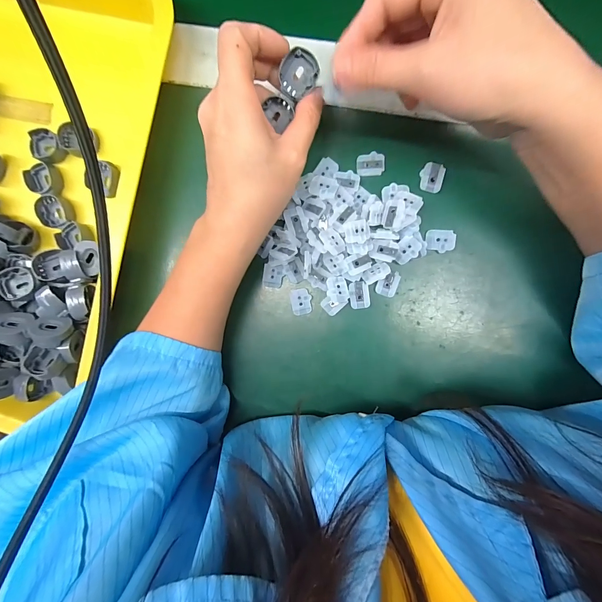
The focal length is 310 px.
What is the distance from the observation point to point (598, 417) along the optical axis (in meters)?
0.19

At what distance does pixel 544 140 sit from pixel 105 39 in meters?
0.36

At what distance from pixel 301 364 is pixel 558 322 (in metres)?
0.20

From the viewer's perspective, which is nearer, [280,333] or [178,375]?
[178,375]

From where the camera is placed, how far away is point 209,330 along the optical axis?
22.5 centimetres

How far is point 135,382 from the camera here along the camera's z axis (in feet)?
0.68

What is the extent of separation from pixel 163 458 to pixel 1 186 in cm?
29.3

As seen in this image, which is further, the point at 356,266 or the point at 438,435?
the point at 356,266

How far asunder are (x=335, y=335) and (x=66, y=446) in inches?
7.39

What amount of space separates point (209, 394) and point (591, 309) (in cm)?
27.3

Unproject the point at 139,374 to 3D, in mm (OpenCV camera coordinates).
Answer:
(-107, 49, 205)

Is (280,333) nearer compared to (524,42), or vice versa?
(524,42)

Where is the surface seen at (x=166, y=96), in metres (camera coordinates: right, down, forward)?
(-0.115, -0.175, 0.264)

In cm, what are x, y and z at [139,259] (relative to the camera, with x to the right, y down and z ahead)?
(-14.6, -3.8, 27.9)

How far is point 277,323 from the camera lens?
0.26 meters

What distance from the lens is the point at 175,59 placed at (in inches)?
10.28

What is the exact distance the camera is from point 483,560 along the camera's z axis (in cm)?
14.1

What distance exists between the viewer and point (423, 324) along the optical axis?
0.809ft

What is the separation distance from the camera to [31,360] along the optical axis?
245 millimetres

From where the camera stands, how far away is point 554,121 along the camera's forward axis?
142 mm

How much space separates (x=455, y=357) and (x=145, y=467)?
23.0cm

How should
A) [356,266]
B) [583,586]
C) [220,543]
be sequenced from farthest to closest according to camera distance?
[356,266]
[220,543]
[583,586]

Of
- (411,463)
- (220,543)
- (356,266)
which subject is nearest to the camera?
(220,543)
